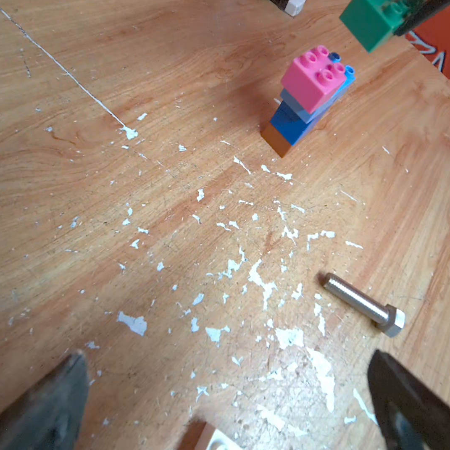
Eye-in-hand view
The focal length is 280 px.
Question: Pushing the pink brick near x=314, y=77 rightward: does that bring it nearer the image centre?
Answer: No.

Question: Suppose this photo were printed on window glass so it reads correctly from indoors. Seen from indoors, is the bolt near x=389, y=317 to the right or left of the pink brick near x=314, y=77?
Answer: Right.

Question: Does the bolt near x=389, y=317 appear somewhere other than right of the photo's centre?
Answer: No.

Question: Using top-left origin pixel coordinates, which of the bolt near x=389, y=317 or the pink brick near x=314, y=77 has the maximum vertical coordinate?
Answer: The bolt.

